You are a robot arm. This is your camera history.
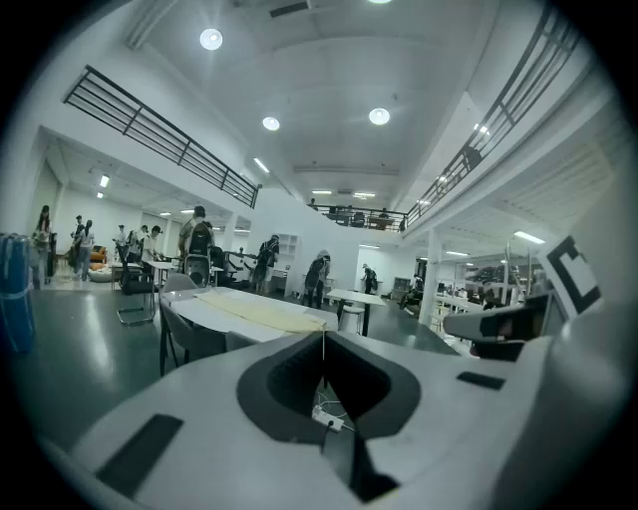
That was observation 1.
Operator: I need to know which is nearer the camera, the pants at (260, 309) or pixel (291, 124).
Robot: the pants at (260, 309)
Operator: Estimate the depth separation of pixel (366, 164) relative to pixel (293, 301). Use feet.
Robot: 8ft
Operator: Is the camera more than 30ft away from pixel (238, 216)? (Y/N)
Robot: N
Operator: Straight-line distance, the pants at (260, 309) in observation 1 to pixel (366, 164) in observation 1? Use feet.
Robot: 25ft
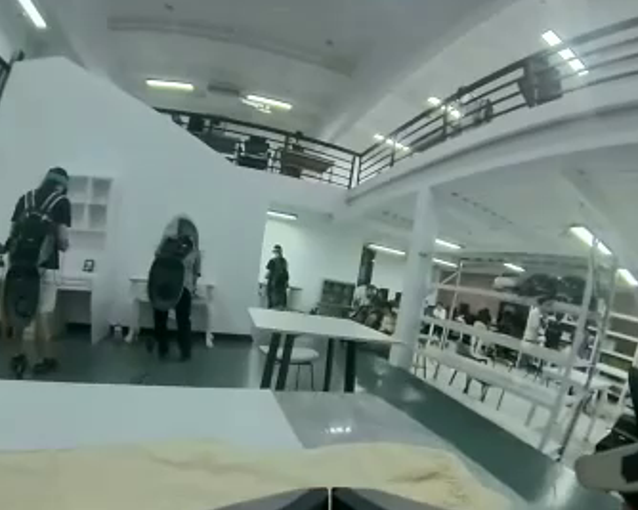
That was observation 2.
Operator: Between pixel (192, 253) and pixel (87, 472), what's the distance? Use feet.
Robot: 9ft
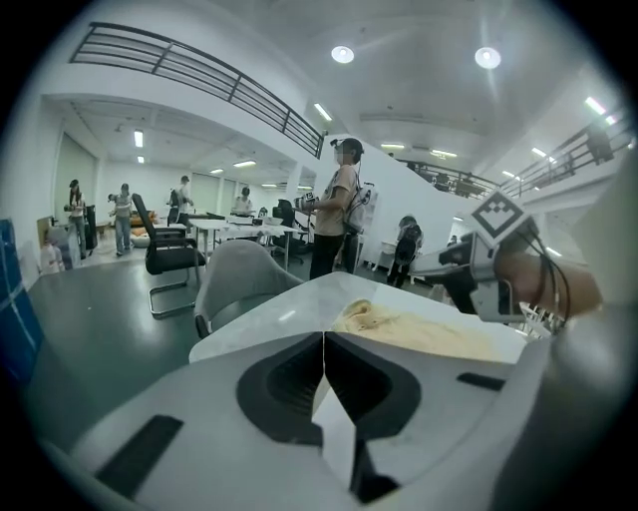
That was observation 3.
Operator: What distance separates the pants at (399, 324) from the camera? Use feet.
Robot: 1ft
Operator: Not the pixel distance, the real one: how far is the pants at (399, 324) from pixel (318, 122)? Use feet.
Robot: 28ft
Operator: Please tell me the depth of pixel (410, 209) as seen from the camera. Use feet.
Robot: 11ft
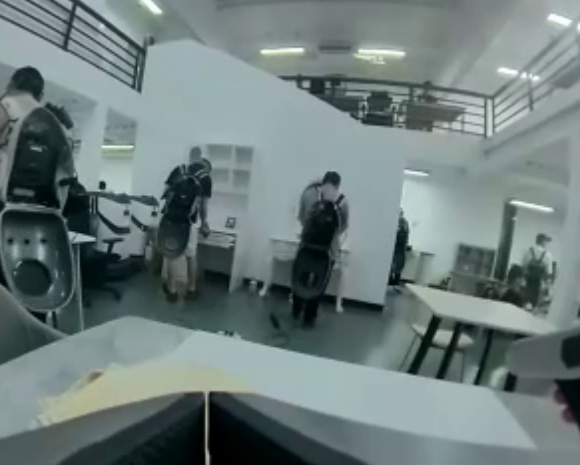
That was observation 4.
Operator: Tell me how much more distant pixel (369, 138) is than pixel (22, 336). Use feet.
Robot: 11ft
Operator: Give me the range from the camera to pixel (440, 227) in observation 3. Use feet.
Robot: 10ft
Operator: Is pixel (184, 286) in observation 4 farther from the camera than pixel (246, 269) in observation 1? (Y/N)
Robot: N
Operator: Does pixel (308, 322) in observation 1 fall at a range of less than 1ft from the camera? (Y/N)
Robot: N
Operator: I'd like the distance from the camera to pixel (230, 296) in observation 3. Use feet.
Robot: 2ft
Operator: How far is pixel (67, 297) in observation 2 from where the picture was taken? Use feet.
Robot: 10ft
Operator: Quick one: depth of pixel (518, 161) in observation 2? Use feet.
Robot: 8ft
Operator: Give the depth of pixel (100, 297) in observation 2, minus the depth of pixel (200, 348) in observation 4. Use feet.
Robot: 8ft
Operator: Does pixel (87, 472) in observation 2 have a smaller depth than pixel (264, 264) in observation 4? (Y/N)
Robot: Y
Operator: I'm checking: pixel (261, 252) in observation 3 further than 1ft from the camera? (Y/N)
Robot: Y
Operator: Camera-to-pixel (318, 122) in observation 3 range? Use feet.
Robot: 19ft
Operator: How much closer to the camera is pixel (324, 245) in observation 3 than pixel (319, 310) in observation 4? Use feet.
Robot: 8ft
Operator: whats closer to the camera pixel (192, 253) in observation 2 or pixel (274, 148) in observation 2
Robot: pixel (192, 253) in observation 2
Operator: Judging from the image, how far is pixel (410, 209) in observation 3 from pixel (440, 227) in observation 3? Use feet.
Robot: 3ft
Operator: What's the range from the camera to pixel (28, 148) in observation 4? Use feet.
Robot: 3ft
